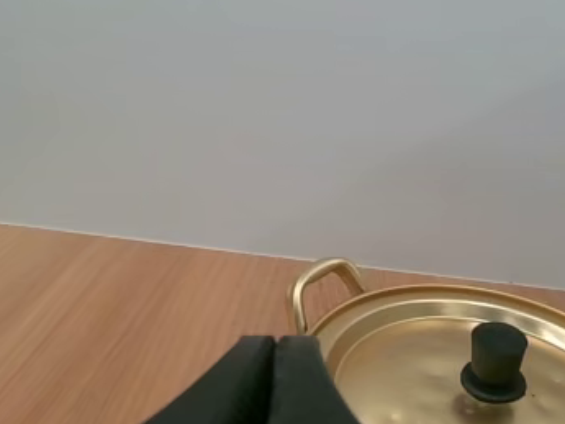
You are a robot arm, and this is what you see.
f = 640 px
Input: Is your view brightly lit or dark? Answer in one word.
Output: Bright
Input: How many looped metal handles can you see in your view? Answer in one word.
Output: One
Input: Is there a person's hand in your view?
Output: No, there isn't one.
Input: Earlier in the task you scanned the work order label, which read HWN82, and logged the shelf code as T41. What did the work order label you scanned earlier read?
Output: The work order label read HWN82.
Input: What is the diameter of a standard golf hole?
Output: A standard golf hole is 4.25 inches (108 mm) in diameter.
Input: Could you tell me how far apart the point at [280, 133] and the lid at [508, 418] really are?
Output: 28.2 centimeters
